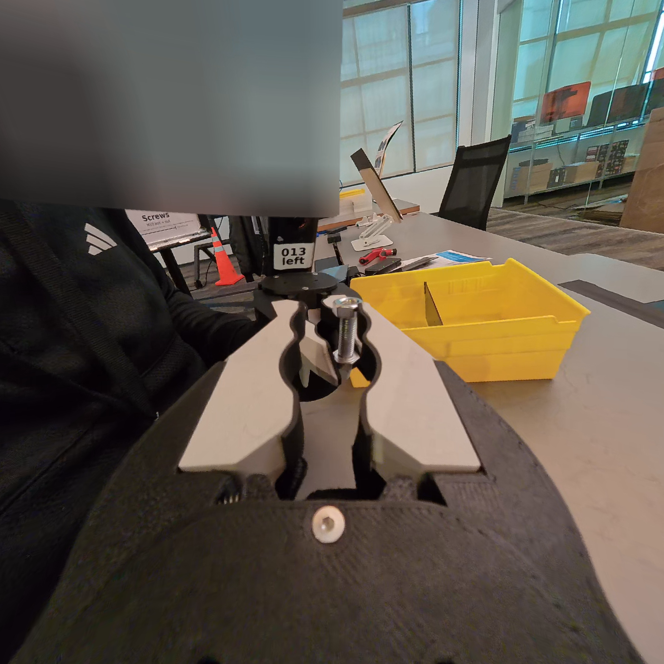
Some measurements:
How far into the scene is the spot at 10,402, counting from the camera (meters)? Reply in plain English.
The distance between the camera and the spot at 10,402 comes out to 0.159 m.
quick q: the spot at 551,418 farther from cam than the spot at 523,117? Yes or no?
no
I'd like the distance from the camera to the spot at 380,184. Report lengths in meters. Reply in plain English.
From the viewpoint of this photo, the spot at 380,184 is 1.050 m away.
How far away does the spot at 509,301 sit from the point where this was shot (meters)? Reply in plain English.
The z-distance from the camera to the spot at 509,301 is 0.476 m.
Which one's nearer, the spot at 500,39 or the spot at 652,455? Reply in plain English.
Comparing the spot at 500,39 and the spot at 652,455, the smaller distance from the camera belongs to the spot at 652,455.
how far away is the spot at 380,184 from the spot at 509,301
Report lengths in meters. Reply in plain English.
The spot at 380,184 lies at a distance from the spot at 509,301 of about 0.773 m.
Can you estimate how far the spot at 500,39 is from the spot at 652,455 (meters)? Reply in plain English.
From the spot at 652,455 to the spot at 500,39 it is 5.838 m.
